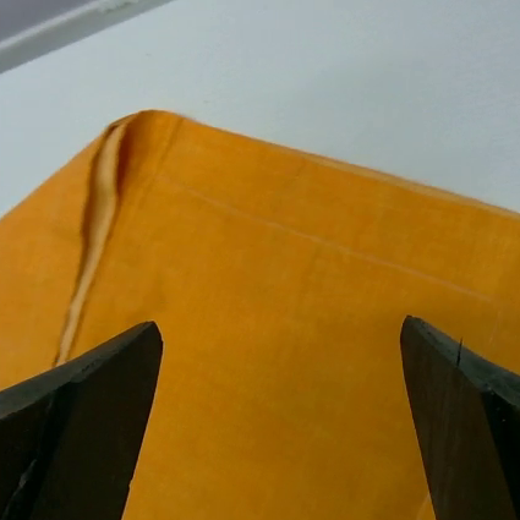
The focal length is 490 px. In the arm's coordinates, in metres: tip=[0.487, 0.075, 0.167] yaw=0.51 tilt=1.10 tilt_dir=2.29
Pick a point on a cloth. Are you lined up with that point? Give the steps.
Cloth: at (279, 263)
Spot straight below the gripper: (381, 341)
Gap right in the image ≈ -0.059 m
Gap up in the image ≈ 0.049 m
Image right, in the arm's axes = (cos(yaw), sin(yaw)) = (cos(0.51), sin(0.51)) = (0.873, 0.488)
Image up, in the arm's axes = (-sin(yaw), cos(yaw)) = (-0.488, 0.873)
Move = gap right · image right + gap up · image up = -0.059 · (0.873, 0.488) + 0.049 · (-0.488, 0.873) = (-0.075, 0.014) m
Goal = tip + move = (0.487, 0.075) + (-0.075, 0.014) = (0.412, 0.089) m
Length of the move = √((-0.075)² + 0.014²) = 0.076 m
Lined up (within 0.02 m)? 0.076 ≥ 0.02, so no
